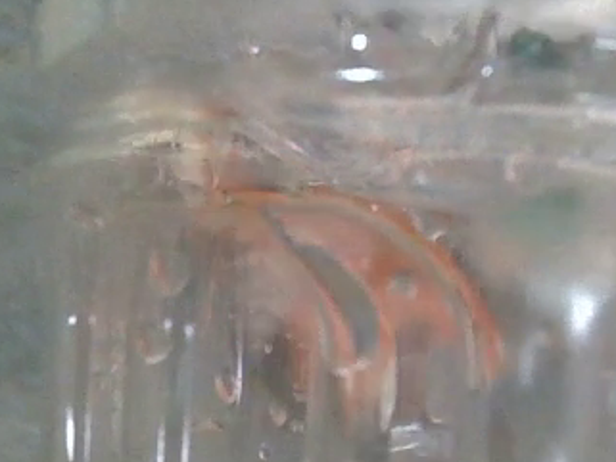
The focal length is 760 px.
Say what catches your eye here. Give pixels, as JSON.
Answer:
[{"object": "clear ribbed bottle", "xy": [442, 346]}]

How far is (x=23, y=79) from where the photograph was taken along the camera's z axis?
12.49 inches

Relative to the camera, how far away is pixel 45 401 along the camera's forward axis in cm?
25.8

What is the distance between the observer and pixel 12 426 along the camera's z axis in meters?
0.26

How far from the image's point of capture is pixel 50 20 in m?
0.34

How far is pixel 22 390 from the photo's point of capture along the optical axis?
0.854ft

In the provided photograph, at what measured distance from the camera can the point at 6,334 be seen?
26.8 centimetres
